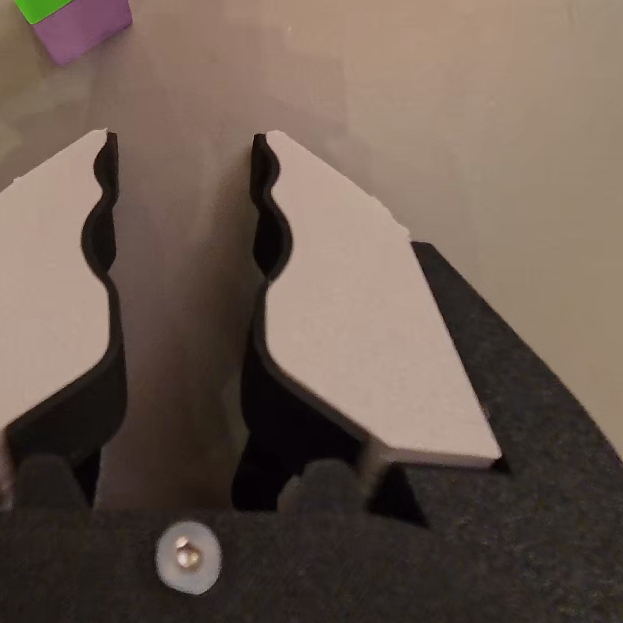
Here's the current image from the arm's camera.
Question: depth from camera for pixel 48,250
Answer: Approximately 8.2cm.

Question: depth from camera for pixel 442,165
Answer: Approximately 15.2cm.

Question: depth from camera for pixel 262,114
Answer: Approximately 14.2cm.

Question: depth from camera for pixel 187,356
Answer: Approximately 14.0cm.

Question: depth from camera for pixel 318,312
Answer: Approximately 8.3cm.

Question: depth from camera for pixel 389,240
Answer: Approximately 9.7cm.

